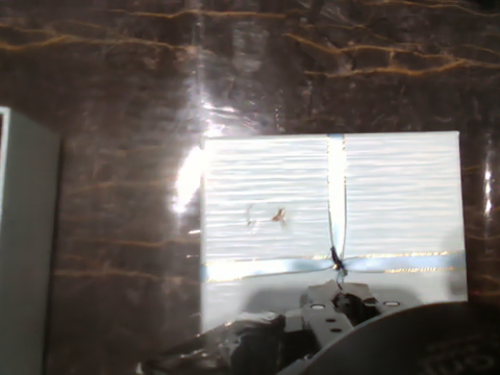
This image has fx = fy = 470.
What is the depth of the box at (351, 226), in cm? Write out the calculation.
Physical size ≈ 14.9 cm
Endpoints: (202, 234), (462, 221)
Apparent size = √((462 - 202)² + (234 - 221)²) = 260 px
Distance from the camera = focal length × physical size / apparent size = 470 × 14.9 / 260 = 26.9 cm
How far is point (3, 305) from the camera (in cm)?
23.1
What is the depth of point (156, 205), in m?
0.30
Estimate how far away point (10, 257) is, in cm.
23.7
